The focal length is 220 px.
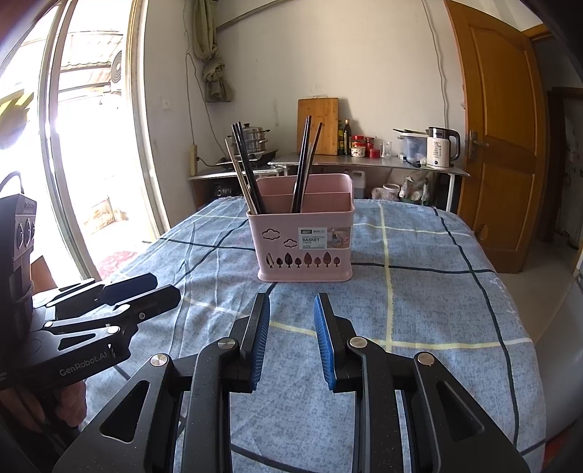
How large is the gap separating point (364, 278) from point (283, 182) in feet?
0.653

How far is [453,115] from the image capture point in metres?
1.084

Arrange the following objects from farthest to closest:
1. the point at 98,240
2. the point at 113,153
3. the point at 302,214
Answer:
1. the point at 98,240
2. the point at 113,153
3. the point at 302,214

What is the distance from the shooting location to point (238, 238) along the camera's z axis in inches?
18.22

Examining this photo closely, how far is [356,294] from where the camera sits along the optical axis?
288 mm

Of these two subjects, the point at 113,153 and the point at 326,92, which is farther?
the point at 113,153

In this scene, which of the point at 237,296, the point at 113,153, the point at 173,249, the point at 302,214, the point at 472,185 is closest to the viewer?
the point at 302,214

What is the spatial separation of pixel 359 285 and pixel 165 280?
326mm

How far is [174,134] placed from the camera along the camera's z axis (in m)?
1.247

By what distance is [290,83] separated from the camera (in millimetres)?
1374

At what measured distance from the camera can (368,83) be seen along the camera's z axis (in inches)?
47.49

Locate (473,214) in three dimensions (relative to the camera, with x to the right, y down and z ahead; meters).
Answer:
(1.183, -0.194, 1.077)

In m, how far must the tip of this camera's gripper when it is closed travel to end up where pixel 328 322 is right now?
0.043

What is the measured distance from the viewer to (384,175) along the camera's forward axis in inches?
59.01

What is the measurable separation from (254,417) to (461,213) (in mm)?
1515

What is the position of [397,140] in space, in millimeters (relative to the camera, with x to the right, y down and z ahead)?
(760, -735, 1340)

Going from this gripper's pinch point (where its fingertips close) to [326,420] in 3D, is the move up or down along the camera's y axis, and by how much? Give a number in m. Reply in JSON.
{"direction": "down", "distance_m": 0.117}

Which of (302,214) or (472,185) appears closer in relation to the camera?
(302,214)

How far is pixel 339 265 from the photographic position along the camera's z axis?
318 millimetres

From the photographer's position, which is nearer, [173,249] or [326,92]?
[173,249]

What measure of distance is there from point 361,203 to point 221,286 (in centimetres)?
43.1

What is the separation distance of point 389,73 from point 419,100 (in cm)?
28.4

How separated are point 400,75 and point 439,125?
0.452 meters

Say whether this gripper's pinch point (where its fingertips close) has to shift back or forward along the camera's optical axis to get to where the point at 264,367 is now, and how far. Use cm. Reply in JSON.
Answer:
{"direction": "forward", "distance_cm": 7.8}

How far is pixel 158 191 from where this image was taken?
1.261 meters

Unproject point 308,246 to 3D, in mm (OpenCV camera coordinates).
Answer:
(26, 3, 307)

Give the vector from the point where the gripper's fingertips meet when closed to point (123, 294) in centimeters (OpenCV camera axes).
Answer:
(-14.3, 0.6, 2.0)
